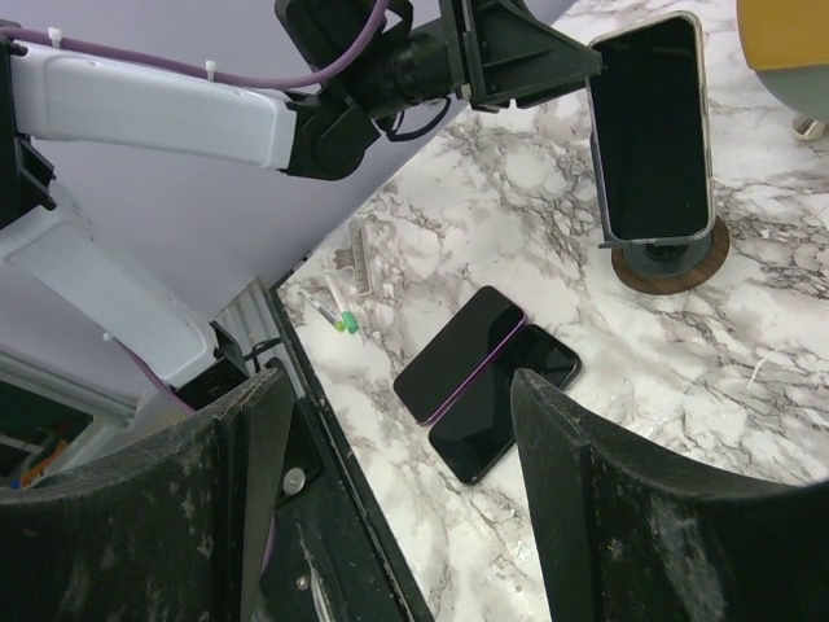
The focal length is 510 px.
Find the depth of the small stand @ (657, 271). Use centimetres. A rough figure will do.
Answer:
43cm.
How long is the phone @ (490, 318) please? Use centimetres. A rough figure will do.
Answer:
14cm.
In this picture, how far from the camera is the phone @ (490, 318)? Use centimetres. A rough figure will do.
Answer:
50cm.
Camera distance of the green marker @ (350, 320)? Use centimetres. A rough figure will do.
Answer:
62cm.
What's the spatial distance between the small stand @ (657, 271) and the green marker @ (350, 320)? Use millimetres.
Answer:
349mm.
